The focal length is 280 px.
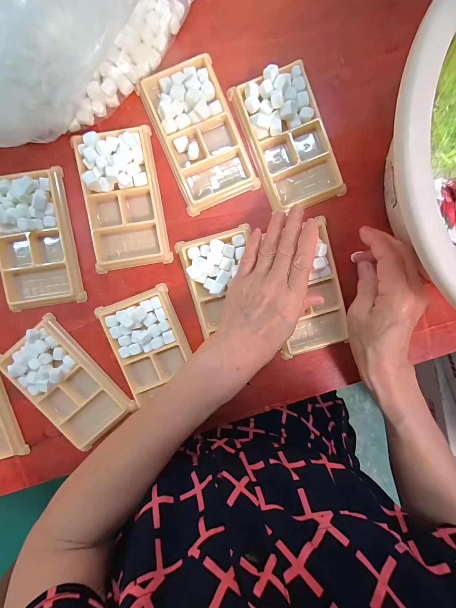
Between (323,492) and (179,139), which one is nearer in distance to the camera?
(323,492)

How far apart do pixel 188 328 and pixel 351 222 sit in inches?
8.29

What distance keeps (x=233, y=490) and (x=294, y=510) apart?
0.047 metres

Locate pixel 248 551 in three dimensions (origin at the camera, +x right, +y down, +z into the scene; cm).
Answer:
(1.3, 15.8, 17.7)

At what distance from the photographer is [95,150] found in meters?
0.267

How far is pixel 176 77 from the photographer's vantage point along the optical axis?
0.268 m

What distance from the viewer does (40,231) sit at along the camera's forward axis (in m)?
0.287

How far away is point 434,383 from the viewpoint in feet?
2.420

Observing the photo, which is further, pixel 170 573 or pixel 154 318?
pixel 154 318

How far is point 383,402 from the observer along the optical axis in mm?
263

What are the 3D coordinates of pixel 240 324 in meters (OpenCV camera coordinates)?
(0.011, 0.018, 0.244)

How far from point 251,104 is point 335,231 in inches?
5.94

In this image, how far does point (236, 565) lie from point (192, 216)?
284 mm

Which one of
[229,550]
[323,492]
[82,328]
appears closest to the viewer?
[229,550]

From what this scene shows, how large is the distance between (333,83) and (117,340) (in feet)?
1.137

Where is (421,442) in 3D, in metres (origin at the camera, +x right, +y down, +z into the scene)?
(0.184, 0.132, 0.264)

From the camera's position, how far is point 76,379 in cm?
31.0

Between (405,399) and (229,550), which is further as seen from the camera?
(405,399)

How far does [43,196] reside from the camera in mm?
274

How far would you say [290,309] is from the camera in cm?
24.4

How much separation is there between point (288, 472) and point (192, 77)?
0.371 m

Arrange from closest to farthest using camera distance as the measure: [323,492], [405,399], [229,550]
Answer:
[229,550]
[323,492]
[405,399]

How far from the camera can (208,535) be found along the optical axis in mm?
193
